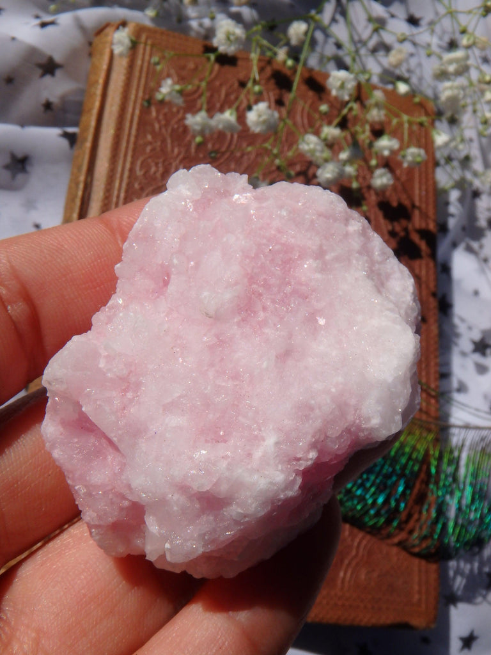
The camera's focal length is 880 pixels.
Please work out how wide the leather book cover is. Around 0.080 metres
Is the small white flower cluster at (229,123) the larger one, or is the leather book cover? The leather book cover
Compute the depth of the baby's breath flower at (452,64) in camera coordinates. Around 0.191 metres
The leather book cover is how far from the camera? Around 0.191 metres
